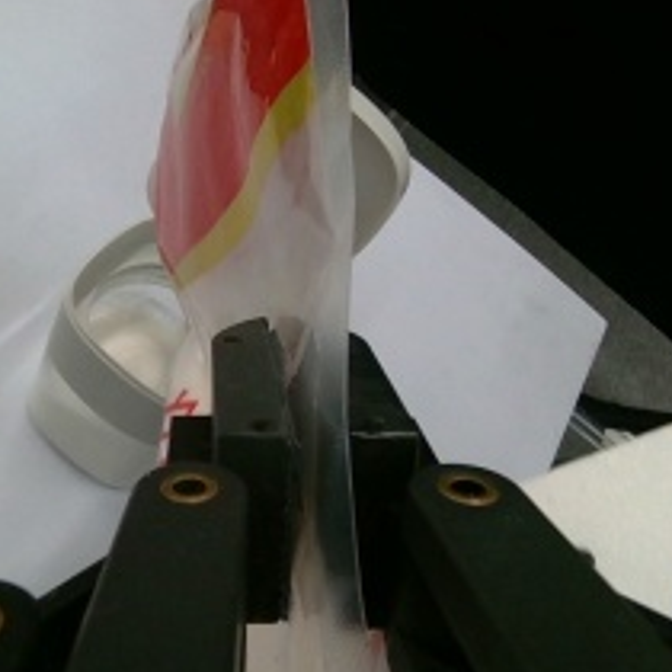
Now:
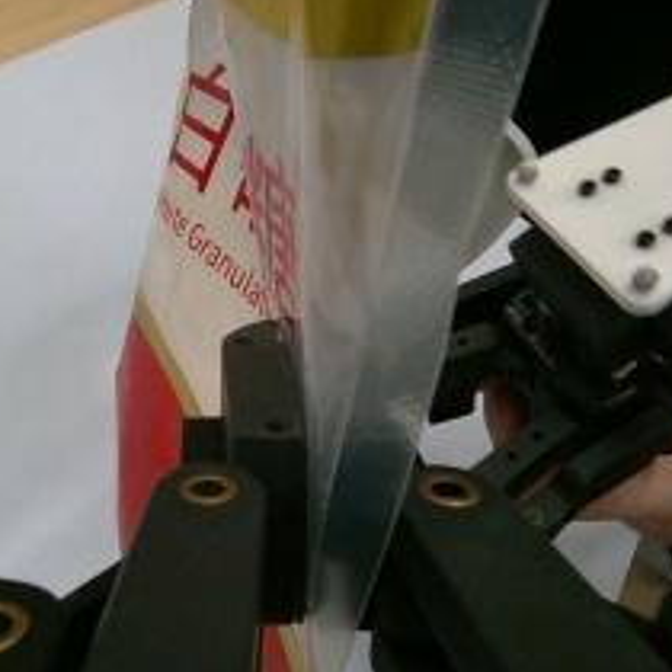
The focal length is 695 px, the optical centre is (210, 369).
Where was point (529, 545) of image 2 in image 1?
on the gripper
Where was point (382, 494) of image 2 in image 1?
on the gripper
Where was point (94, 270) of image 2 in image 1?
out of view
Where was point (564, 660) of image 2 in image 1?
on the gripper
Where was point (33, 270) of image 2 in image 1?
out of view
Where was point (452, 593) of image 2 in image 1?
on the gripper
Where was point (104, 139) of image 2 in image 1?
out of view
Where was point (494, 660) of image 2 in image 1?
on the gripper
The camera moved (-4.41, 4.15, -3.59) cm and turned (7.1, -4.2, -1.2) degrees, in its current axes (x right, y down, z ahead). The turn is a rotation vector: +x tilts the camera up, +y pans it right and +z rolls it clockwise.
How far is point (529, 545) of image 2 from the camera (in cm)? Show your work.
Match in image 1: it moves with the camera, so can't triangulate
Depth by eye ≈ 6.7 cm
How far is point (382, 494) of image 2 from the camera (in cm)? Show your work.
Match in image 1: it moves with the camera, so can't triangulate
Depth by eye ≈ 7.1 cm
